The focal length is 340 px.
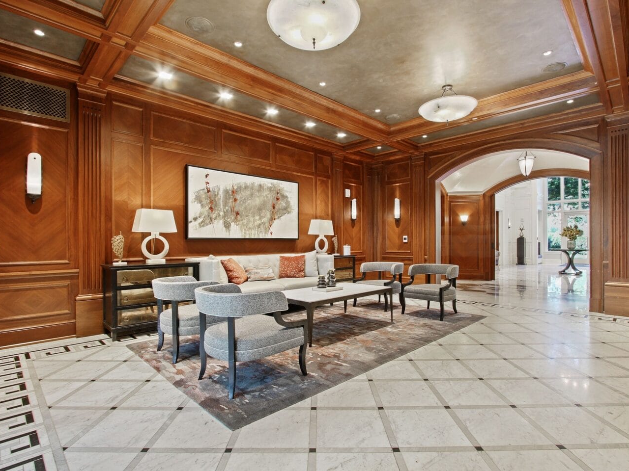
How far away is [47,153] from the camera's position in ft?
13.8

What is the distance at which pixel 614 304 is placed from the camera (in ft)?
17.4

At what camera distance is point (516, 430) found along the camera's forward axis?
211cm

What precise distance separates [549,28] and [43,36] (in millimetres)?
5421

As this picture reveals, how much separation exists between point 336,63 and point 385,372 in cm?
371

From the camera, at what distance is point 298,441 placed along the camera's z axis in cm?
202

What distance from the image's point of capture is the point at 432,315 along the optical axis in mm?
5301

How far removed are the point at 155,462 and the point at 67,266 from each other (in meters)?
3.44

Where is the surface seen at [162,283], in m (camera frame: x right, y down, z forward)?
(-1.45, 0.46, 3.26)

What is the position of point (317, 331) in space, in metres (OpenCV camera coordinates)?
(0.04, 1.26, 4.43)

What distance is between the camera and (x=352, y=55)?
4165mm

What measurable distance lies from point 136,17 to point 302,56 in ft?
6.04

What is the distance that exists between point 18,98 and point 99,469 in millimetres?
4331

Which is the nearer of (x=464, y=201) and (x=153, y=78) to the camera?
(x=153, y=78)

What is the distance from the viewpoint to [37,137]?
13.6 ft

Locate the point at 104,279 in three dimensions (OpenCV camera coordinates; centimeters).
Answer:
(-271, 57, 440)

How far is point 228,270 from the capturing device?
5.21 m

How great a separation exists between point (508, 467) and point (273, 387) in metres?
1.68

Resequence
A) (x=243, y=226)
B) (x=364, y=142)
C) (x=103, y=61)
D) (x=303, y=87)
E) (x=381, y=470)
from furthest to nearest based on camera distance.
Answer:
(x=364, y=142)
(x=243, y=226)
(x=303, y=87)
(x=103, y=61)
(x=381, y=470)

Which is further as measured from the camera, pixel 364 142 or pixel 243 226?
pixel 364 142

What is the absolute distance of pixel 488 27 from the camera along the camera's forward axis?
142 inches

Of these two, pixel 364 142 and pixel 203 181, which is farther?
pixel 364 142

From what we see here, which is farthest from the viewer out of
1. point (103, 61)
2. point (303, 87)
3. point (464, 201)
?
point (464, 201)
